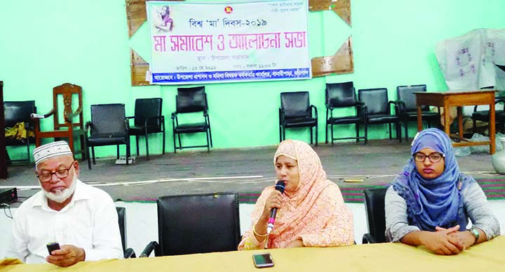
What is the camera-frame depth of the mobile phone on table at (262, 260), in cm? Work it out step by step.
Edges: (252, 260), (273, 260)
Actual size parallel to the image plane ~ 5.8 cm
Size in the image = 273 - 252 = 21 px
Focal length ~ 470 px
Distance from the camera = focal length * actual size / size in the image = 470 * 5.8 / 21 = 129.8 cm
